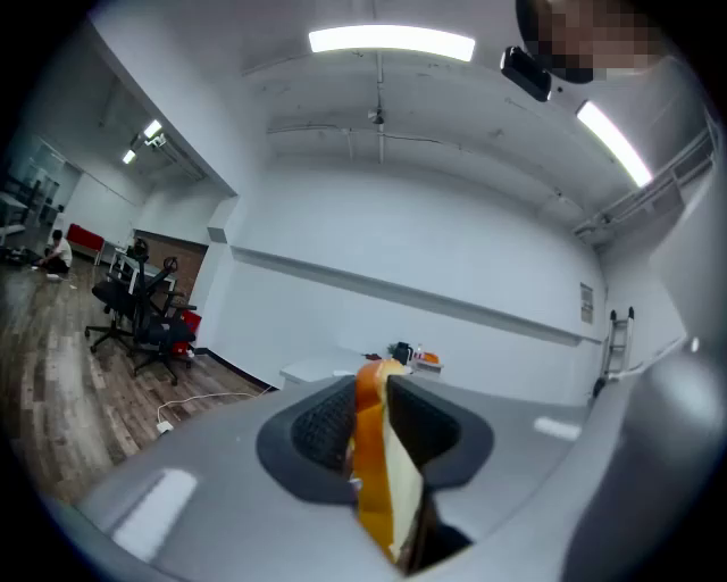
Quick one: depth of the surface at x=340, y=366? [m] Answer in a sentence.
The surface at x=340, y=366 sits 0.97 metres from the camera.
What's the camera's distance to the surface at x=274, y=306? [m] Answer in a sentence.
The range from the camera to the surface at x=274, y=306 is 1.71 metres.
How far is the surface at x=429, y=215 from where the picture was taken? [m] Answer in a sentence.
The range from the camera to the surface at x=429, y=215 is 1.67 metres.
